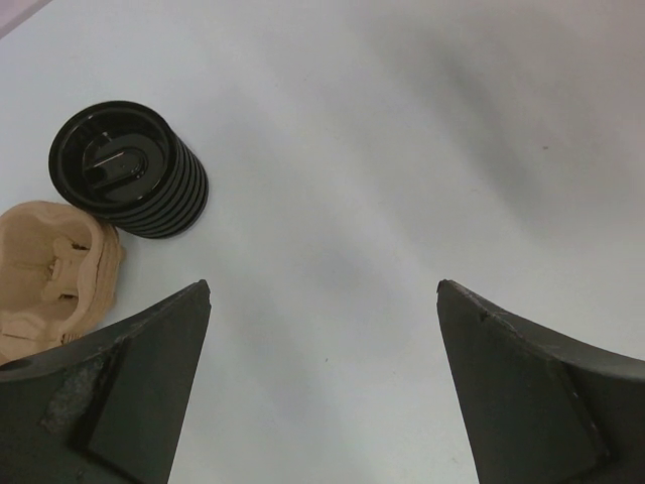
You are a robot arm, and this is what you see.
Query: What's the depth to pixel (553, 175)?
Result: It's 33 centimetres away.
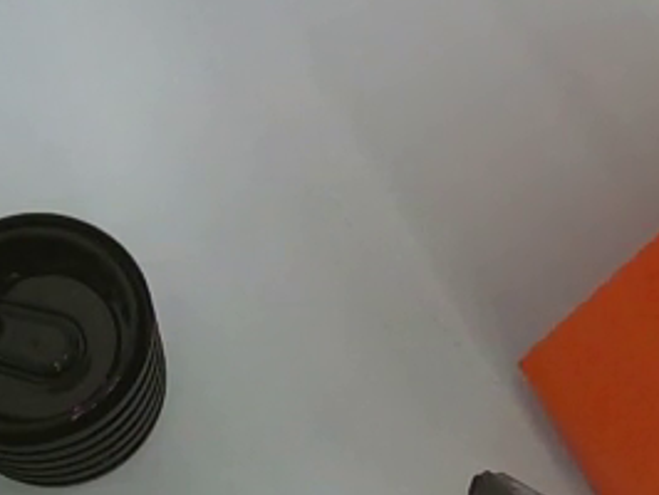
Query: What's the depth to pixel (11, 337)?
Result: It's 35 centimetres away.
